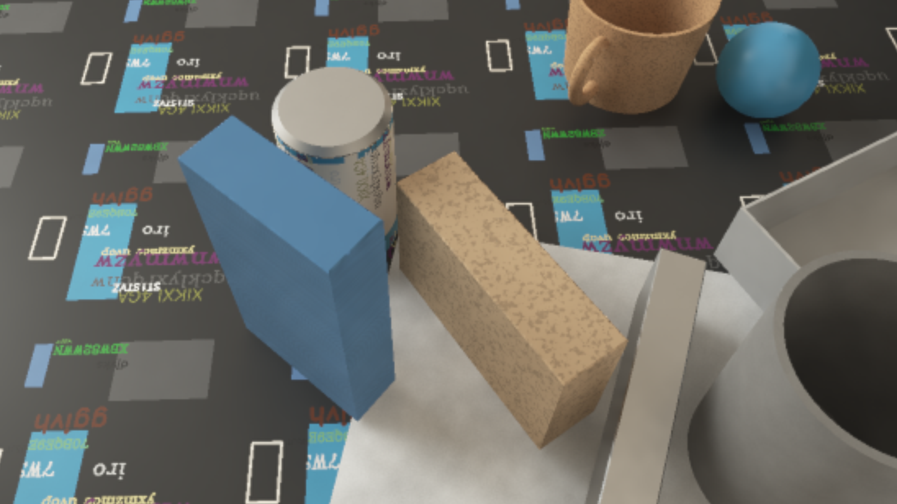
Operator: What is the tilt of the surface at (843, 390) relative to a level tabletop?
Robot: 89°.
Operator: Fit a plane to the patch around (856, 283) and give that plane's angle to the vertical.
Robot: 0°.
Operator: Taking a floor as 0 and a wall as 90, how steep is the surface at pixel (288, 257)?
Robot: 90°.
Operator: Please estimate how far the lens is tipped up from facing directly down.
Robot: 32°.
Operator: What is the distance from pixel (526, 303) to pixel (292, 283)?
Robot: 11.5 cm.
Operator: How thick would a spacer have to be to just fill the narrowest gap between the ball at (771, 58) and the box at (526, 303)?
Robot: 22.0 cm.
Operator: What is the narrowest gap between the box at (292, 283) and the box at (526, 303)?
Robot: 4.3 cm.
